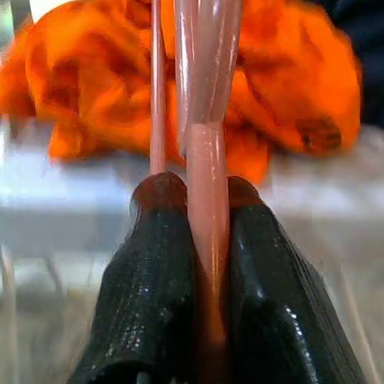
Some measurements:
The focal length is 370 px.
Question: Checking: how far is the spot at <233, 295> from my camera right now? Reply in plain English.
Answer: From the lens, the spot at <233, 295> is about 6.5 cm away.

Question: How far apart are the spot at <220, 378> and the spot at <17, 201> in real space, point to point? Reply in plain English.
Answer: A string stretched from the spot at <220, 378> to the spot at <17, 201> would measure 17.6 cm.

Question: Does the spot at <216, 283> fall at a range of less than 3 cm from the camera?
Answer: no

